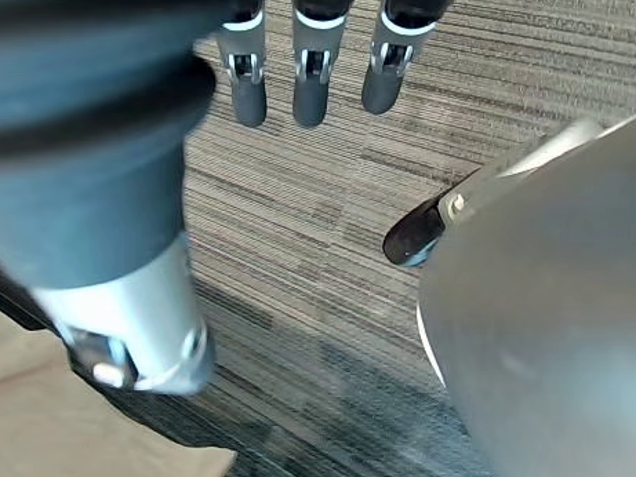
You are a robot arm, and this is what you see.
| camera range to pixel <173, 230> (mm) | 104 |
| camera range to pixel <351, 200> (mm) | 619 |
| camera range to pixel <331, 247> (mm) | 635 |
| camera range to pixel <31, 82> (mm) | 58 |
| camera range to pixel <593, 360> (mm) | 105 |
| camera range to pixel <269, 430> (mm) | 686 |
